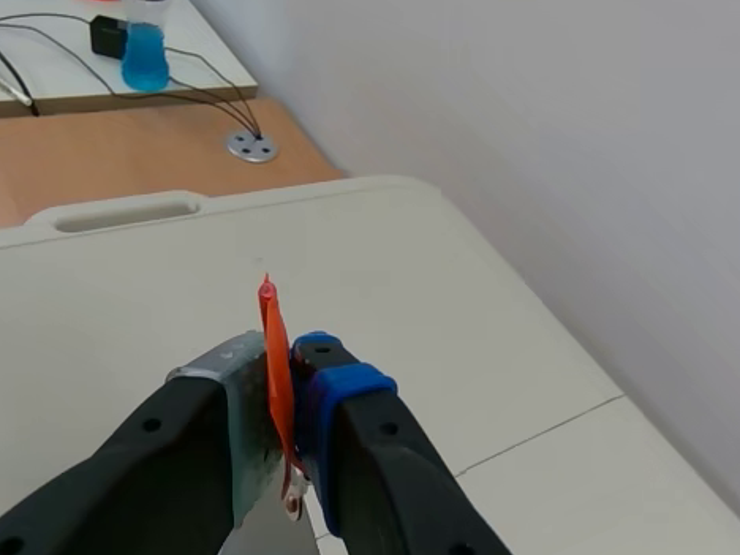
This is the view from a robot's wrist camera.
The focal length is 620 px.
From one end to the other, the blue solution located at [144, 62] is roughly 88mm.
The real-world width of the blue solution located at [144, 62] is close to 57mm.
